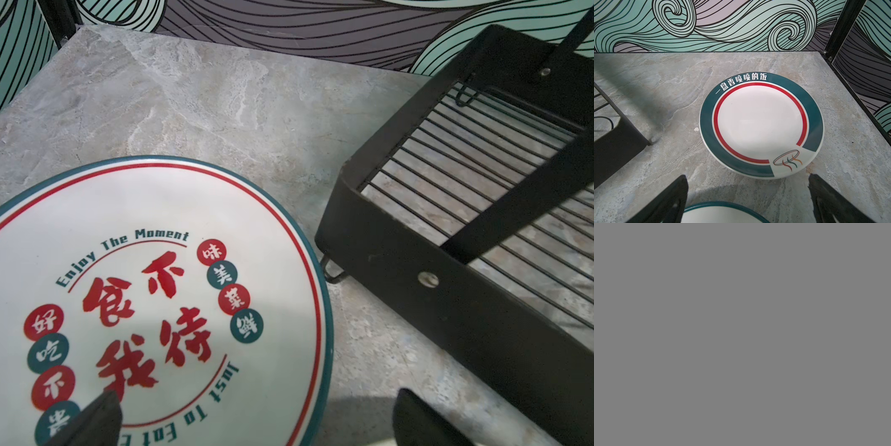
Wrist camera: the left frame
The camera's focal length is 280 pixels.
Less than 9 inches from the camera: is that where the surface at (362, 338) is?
Yep.

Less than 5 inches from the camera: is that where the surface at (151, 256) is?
Nope.

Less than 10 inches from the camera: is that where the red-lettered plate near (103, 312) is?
Yep.

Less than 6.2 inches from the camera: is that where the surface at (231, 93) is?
Nope.

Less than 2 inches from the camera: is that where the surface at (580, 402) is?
Nope.

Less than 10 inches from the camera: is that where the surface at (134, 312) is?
Yep.

